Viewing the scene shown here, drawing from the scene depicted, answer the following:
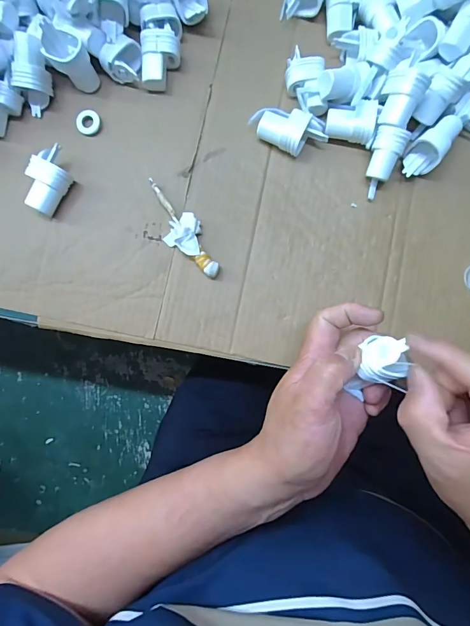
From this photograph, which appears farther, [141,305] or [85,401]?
[85,401]

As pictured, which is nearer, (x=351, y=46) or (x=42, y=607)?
(x=42, y=607)

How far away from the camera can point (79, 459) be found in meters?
1.033

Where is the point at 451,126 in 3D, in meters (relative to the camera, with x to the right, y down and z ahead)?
(0.196, -0.169, 0.331)

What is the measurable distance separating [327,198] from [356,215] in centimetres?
3.4

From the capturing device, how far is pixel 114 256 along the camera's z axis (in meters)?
0.345

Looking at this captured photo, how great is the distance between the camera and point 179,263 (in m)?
0.347

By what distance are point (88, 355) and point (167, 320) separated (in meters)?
0.809

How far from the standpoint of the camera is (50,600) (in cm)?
27.1

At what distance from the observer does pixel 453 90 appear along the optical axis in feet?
1.051

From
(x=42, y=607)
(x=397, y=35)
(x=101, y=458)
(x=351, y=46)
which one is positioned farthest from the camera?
(x=101, y=458)

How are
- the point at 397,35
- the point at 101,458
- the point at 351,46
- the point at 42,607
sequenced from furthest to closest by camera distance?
the point at 101,458
the point at 351,46
the point at 397,35
the point at 42,607

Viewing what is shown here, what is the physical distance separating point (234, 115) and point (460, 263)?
0.262 m

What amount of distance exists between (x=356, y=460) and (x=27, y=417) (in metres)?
0.987

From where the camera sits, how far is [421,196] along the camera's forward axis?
0.357 m

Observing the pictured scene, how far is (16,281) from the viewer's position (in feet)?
1.118

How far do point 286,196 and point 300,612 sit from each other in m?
0.334

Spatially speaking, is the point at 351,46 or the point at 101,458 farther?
the point at 101,458

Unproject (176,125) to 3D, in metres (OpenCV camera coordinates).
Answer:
(-0.057, -0.183, 0.358)

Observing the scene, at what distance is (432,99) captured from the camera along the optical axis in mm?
325

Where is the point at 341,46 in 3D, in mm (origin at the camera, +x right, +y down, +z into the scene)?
(101, -253, 349)

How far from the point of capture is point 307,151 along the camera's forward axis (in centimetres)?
35.8

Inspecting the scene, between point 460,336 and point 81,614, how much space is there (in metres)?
0.387
